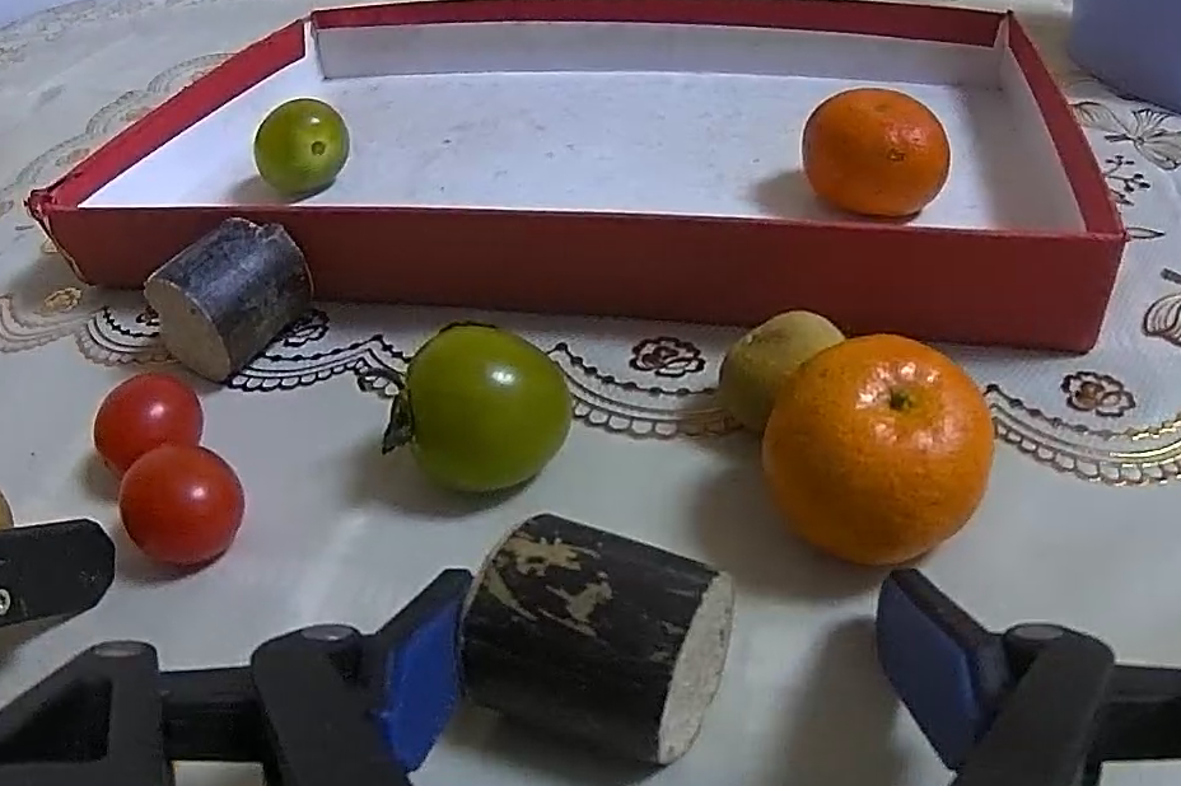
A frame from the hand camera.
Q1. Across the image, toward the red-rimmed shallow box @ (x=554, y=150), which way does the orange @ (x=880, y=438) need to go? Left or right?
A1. left

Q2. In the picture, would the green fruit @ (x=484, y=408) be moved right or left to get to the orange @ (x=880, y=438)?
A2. right

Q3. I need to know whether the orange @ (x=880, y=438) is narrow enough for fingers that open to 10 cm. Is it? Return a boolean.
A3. true

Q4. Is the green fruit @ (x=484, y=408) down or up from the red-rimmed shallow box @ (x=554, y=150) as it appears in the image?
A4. down

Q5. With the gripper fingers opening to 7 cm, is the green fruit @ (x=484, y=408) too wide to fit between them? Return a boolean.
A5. false

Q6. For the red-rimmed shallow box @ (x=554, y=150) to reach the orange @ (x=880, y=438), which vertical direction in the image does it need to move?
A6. down

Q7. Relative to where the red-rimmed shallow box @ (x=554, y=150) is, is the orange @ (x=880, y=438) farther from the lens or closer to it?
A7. closer

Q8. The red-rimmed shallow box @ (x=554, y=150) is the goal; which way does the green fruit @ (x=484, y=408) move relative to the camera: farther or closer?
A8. farther

